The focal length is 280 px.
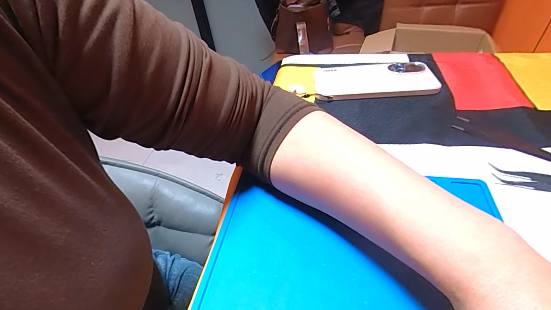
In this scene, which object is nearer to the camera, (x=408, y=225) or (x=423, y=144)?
(x=408, y=225)

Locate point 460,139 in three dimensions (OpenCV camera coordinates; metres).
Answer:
(0.195, -0.017, 0.292)

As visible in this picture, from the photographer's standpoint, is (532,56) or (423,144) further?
(532,56)

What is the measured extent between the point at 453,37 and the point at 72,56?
1.131 m

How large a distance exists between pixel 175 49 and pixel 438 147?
271mm

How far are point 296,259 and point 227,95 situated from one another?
0.138m

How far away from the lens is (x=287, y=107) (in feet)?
0.787

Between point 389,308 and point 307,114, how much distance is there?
150 mm

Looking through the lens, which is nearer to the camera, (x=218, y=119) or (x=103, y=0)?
(x=103, y=0)

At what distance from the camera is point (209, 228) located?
500 mm

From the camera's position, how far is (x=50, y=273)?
0.469 feet

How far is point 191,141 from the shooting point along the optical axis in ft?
0.718

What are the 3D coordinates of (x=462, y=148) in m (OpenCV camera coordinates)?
(0.195, -0.007, 0.289)

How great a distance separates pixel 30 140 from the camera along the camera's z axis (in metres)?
0.136

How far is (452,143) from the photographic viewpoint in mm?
290

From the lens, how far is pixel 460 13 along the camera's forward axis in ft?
3.319

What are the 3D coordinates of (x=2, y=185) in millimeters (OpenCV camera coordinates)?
(-124, 14, 126)

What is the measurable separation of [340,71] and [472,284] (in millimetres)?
345

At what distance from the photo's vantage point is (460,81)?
375 millimetres

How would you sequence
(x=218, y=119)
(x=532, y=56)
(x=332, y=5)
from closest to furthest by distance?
(x=218, y=119) → (x=532, y=56) → (x=332, y=5)

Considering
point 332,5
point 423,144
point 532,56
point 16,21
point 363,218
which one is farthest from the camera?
point 332,5

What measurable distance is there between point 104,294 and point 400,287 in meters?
0.193

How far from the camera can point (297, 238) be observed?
0.233 metres
